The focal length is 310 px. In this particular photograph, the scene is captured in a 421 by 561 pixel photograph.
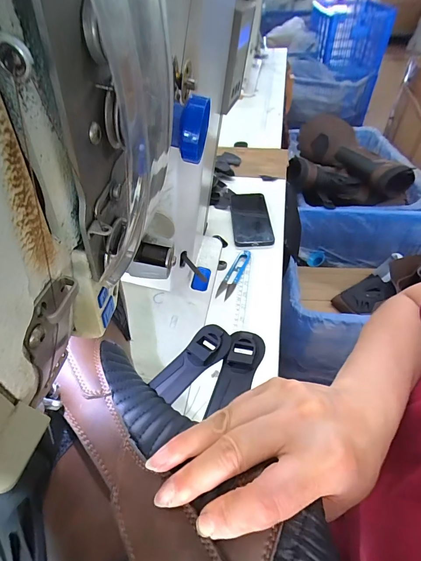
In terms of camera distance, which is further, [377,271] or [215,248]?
[377,271]

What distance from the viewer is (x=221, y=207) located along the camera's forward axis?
2.296 ft

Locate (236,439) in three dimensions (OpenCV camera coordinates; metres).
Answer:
(0.014, 0.085, 0.168)

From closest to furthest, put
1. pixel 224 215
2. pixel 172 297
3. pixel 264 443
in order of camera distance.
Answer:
1. pixel 264 443
2. pixel 172 297
3. pixel 224 215

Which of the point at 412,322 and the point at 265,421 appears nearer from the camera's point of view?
the point at 265,421

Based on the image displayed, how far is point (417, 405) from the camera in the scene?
250 millimetres

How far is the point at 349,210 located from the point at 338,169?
187 millimetres

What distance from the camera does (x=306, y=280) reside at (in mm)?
1052

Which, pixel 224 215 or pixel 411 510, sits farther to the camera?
pixel 224 215

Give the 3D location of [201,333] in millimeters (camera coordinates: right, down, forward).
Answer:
(-8, 48, 281)

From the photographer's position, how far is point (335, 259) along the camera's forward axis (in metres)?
1.12

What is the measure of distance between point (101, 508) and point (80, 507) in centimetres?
1.4

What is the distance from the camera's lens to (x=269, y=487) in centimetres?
14.2

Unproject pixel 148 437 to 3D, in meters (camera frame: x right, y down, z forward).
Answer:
(-0.040, 0.100, 0.200)

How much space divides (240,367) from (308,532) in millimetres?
129

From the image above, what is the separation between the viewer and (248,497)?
14.3 centimetres

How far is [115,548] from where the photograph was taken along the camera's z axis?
0.18 metres

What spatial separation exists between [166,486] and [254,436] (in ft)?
0.20

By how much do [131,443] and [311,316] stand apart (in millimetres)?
583

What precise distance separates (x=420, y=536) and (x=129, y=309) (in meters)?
0.40

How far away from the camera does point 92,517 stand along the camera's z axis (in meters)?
0.20

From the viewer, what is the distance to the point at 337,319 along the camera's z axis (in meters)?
0.70

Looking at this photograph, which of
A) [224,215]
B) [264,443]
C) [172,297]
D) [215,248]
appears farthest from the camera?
[224,215]
